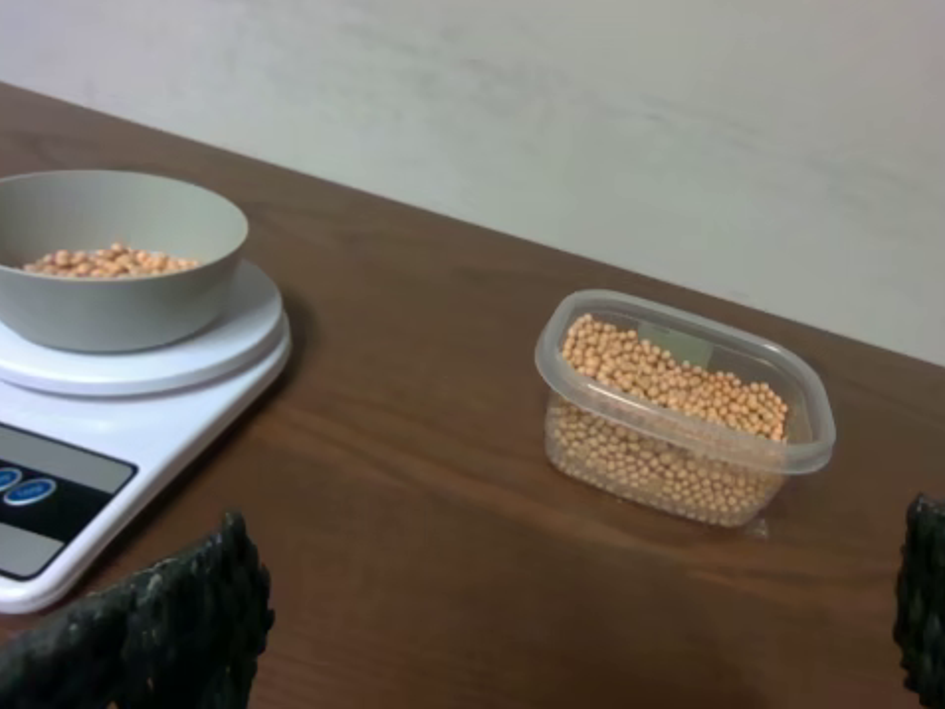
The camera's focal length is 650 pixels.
### sideways offset the white digital scale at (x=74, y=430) vs gripper
21.0 centimetres left

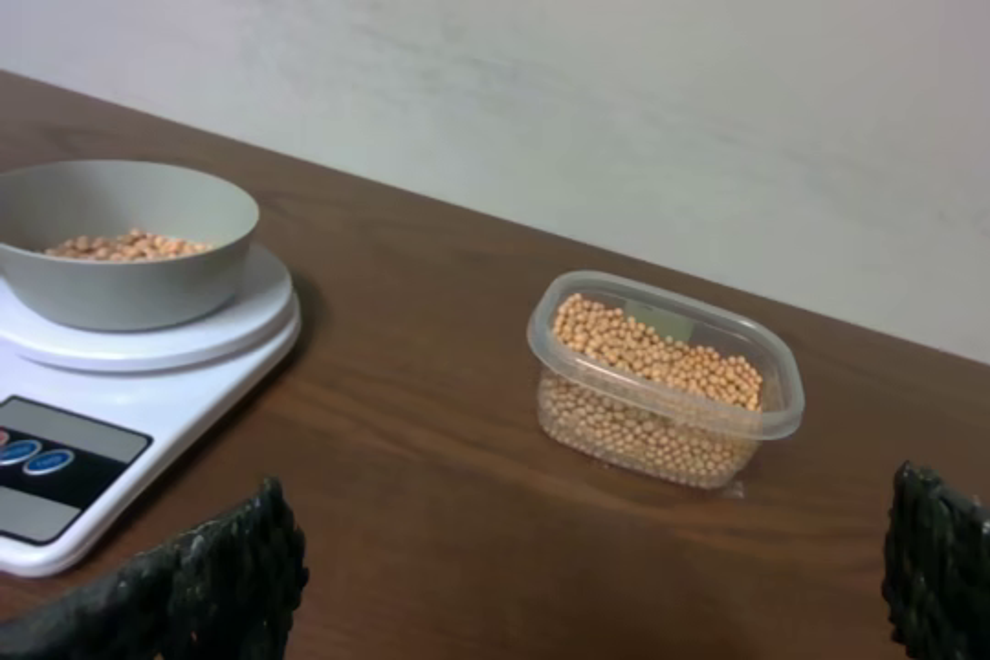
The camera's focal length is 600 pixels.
### sideways offset the white digital scale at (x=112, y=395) vs gripper
21.7 centimetres left

